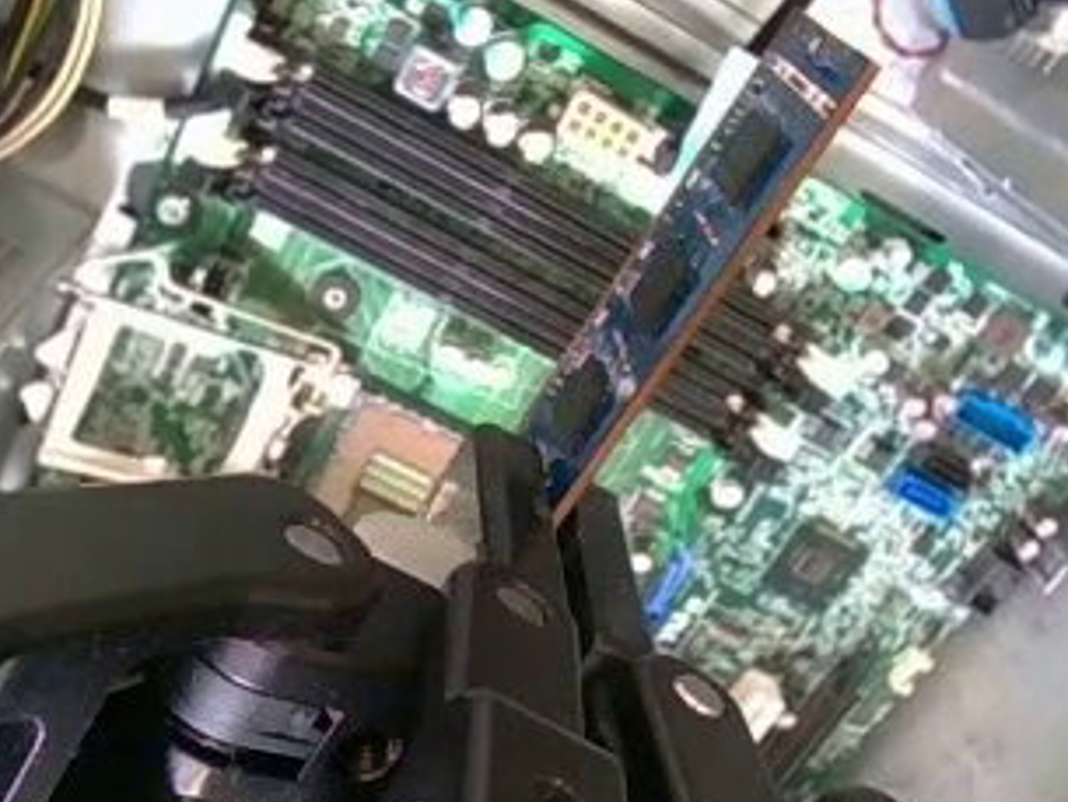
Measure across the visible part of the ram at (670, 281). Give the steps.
Physical size ≈ 5.5 cm
Endpoints: (547, 461), (837, 40)
Size in pixels = √((837 - 547)² + (461 - 40)²) = 511 px
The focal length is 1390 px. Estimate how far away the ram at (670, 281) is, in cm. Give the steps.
Distance = focal length × physical size / size in pixels = 1390 × 5.5 / 511 = 15.0 cm
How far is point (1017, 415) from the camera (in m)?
0.348
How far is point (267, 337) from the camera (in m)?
0.341
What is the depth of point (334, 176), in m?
0.320
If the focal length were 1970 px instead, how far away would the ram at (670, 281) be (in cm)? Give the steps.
Distance = focal length × physical size / size in pixels = 1970 × 5.5 / 511 = 21.2 cm
